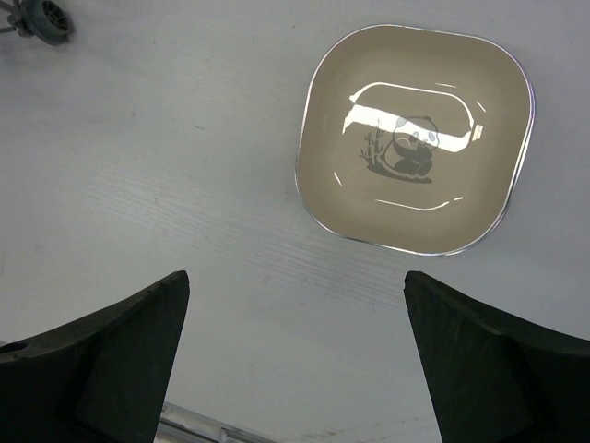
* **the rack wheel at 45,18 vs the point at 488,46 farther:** rack wheel at 45,18
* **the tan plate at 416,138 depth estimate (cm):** 27.0
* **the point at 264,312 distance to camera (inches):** 13.1
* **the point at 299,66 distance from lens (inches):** 11.7
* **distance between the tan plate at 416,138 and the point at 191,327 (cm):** 26.1
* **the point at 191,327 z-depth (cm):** 34.6
